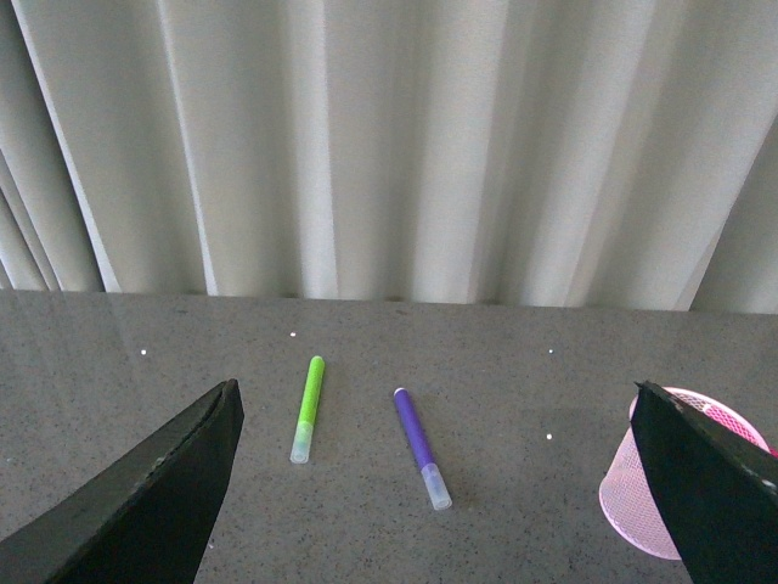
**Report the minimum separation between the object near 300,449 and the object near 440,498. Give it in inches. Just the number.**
3.0

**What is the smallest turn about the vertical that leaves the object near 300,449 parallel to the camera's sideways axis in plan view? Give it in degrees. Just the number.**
89

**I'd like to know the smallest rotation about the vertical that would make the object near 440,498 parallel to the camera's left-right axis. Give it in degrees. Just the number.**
75

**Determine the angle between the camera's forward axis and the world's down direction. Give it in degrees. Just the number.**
58

